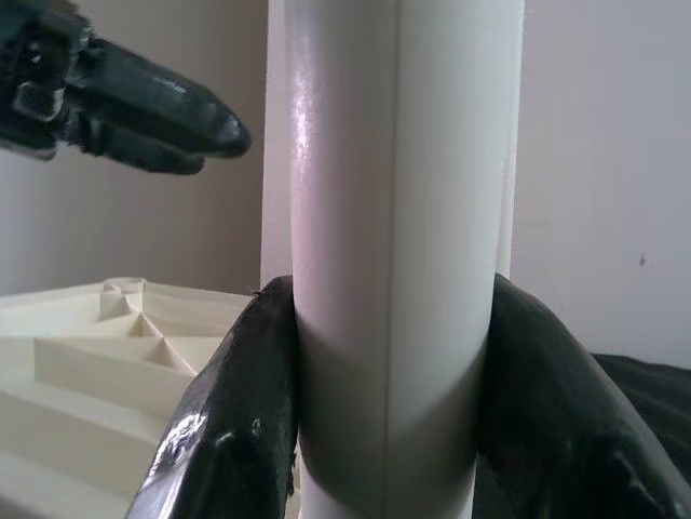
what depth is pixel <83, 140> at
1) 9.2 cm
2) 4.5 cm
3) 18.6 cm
3
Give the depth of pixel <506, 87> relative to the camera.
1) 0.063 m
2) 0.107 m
1
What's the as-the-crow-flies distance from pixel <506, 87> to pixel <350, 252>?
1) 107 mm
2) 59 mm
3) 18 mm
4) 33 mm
4
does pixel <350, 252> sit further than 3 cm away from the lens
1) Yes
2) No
1
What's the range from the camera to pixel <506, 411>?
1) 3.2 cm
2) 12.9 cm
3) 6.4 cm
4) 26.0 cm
3
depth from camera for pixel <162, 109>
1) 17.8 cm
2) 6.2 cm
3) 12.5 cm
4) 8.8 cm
1
